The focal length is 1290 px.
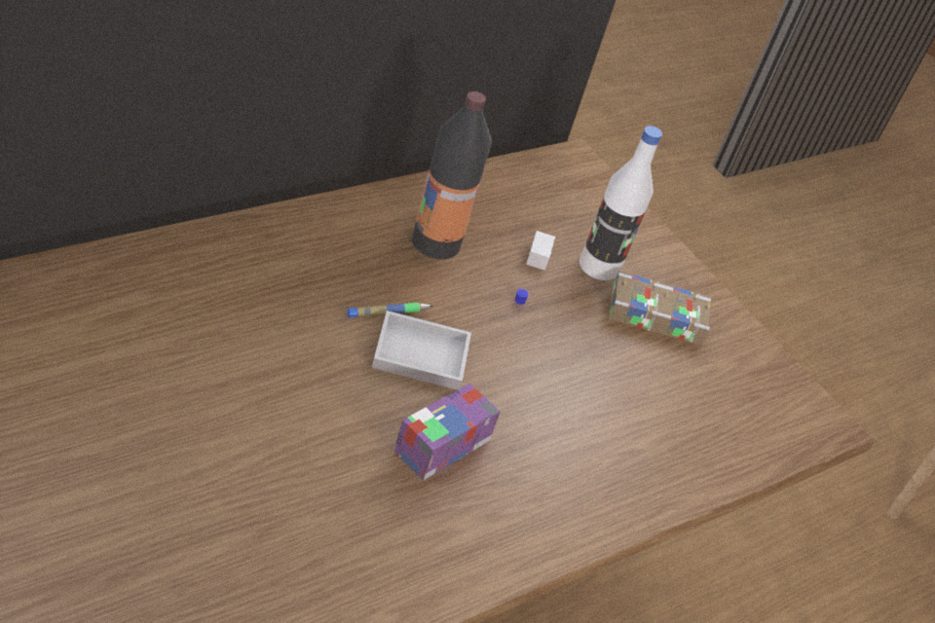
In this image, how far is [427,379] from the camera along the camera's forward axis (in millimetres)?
2003

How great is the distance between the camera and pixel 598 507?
1902 mm

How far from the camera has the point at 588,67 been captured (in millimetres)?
2528

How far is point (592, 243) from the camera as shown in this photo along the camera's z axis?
2253mm

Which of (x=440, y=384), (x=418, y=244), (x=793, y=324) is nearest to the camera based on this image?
(x=440, y=384)

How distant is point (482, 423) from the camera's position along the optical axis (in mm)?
1884

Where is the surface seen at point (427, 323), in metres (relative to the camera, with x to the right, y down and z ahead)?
(-0.065, 0.020, 2.071)

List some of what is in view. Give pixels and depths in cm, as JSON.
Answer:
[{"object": "tray", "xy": [422, 350], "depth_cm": 205.0}, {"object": "bottle", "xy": [453, 181], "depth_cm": 211.0}]

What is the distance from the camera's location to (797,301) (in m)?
3.366

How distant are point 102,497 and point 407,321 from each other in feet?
1.895

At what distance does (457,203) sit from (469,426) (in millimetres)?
445

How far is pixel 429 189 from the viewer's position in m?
2.150

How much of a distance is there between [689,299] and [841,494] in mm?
910

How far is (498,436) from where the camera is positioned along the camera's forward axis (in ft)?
6.427

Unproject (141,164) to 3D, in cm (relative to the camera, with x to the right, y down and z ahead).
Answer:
(-52.6, -23.7, 207.5)

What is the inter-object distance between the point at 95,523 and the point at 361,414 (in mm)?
427

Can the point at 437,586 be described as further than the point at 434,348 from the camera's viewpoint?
No

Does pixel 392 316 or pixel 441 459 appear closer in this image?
pixel 441 459
